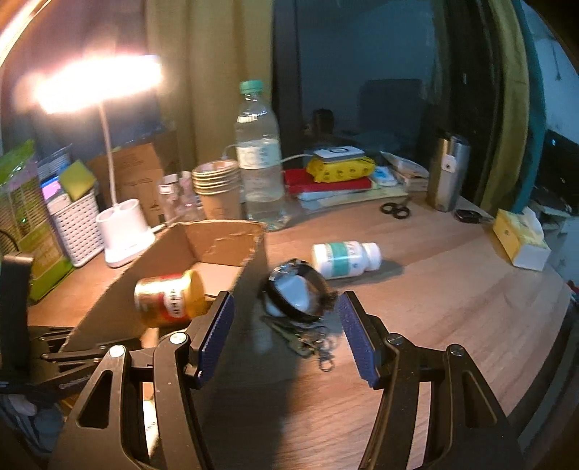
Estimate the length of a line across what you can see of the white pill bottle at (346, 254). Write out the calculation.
Real span ~ 4.2 cm
Opposite edges: (345, 241), (349, 277)
Span in pixels = sqrt((349 - 345)**2 + (277 - 241)**2) = 36 px
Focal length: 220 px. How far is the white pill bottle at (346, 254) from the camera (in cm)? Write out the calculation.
Distance = focal length * real span / span in pixels = 220 * 4.2 / 36 = 25.7 cm
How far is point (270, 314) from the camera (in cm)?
22.3
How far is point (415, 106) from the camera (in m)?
0.656
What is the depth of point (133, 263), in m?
0.199
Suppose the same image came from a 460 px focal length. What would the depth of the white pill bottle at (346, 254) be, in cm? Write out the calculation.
Distance = focal length * real span / span in pixels = 460 * 4.2 / 36 = 53.7 cm
